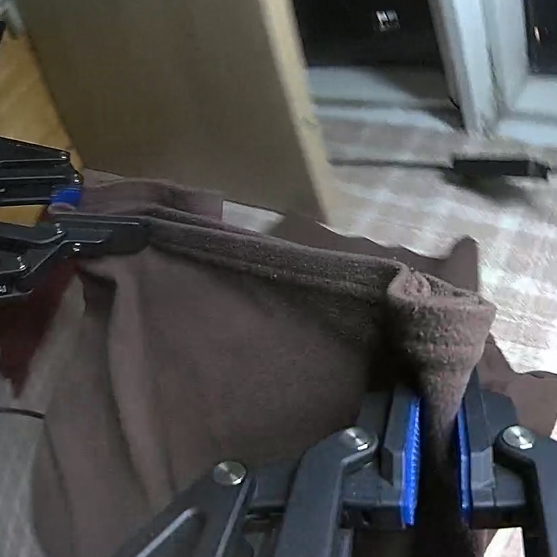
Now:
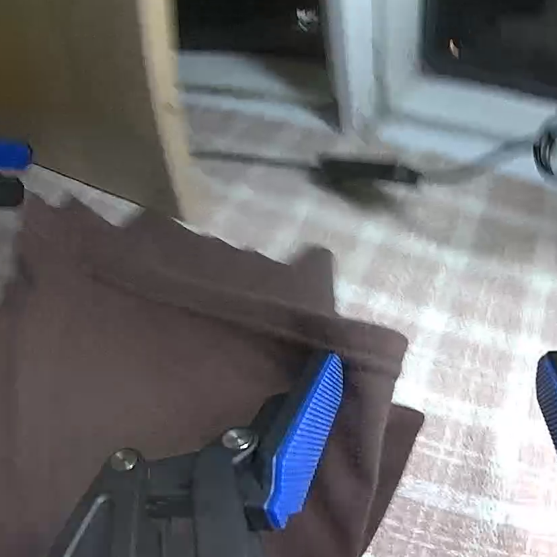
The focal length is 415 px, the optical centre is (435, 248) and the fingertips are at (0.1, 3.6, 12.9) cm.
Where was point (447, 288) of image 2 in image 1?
out of view
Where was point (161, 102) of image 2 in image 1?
[299, 119]
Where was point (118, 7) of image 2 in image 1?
[246, 36]
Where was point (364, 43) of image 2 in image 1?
[478, 47]
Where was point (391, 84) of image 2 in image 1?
[506, 84]
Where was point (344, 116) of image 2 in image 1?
[468, 118]
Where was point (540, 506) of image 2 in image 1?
out of view
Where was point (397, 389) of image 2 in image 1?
[543, 359]
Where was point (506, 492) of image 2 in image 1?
out of view
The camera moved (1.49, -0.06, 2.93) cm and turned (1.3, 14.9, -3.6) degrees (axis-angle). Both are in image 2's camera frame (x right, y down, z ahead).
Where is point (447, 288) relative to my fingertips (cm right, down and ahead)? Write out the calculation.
Match in image 1: out of view, so can't triangulate
Depth by eye ≈ 21.4 cm
Right of the camera = (x − centre x) × depth ÷ focal length = (447 − 435) × 21.4 ÷ 415 = 0.6 cm
Down from the camera = (y − centre y) × depth ÷ focal length = (288 − 248) × 21.4 ÷ 415 = 2.1 cm
From the fingertips = (right, down, depth) − fingertips = (0.6, 2.1, 21.4) − (0.1, 3.6, 12.9) = (0.5, -1.5, 8.5) cm
Between the fingers? no
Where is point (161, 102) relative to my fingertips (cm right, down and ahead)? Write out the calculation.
Match in image 1: (299, 119)
Lens distortion: too large to triangulate
Depth by eye ≈ 18.7 cm
Right of the camera ≈ -15.6 cm
Down from the camera ≈ -8.3 cm
From the fingertips = (right, down, depth) − fingertips = (-15.6, -8.3, 18.7) − (0.1, 3.6, 12.9) = (-15.7, -11.9, 5.8) cm
Between the fingers? no
